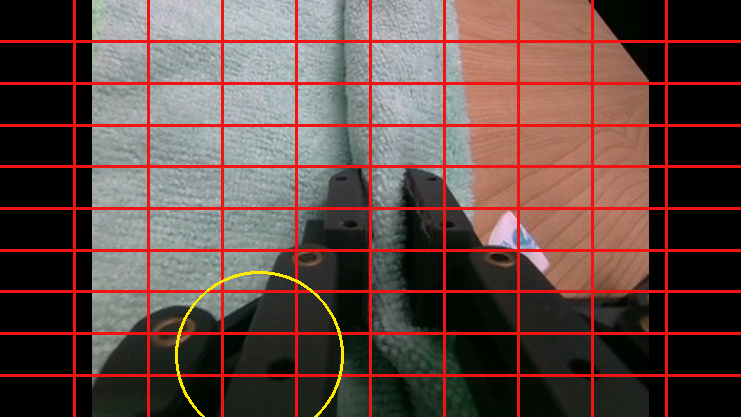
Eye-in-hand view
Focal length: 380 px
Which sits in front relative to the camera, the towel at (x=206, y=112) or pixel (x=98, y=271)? Pixel (x=98, y=271)
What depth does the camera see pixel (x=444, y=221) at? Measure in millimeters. 82 millimetres
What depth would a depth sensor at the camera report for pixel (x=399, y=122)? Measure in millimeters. 118 millimetres
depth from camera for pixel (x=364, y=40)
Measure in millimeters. 133 millimetres
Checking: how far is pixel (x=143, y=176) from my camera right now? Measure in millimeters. 79 millimetres
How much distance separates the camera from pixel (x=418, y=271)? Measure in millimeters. 85 millimetres
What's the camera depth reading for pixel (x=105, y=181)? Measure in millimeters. 74 millimetres
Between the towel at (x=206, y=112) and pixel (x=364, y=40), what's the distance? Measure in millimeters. 66 millimetres
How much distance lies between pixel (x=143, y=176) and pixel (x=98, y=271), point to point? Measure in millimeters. 22 millimetres
